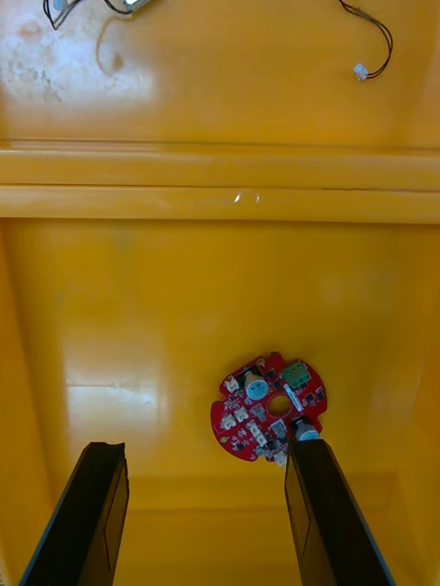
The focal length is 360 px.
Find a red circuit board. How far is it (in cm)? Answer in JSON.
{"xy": [247, 419], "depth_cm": 27.0}
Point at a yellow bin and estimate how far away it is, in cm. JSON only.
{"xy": [160, 206], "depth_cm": 16.5}
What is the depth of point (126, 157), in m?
0.157
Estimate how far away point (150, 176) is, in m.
0.160
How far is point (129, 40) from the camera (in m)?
0.197
